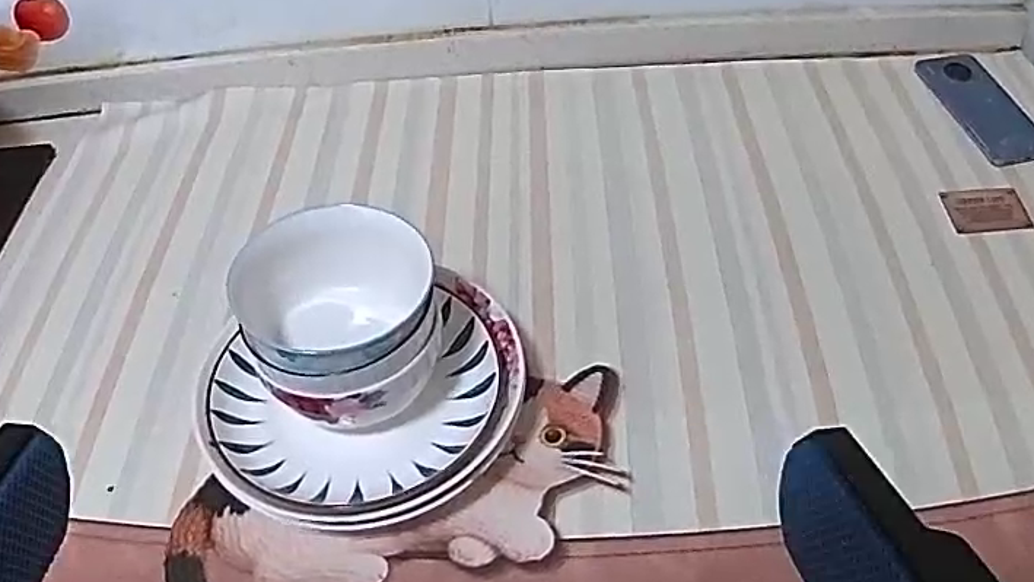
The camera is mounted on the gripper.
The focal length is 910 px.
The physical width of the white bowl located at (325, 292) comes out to 10.8 cm.
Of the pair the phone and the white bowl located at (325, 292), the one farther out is the phone.
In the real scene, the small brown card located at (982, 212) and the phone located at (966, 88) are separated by 15.9 cm, point to point.
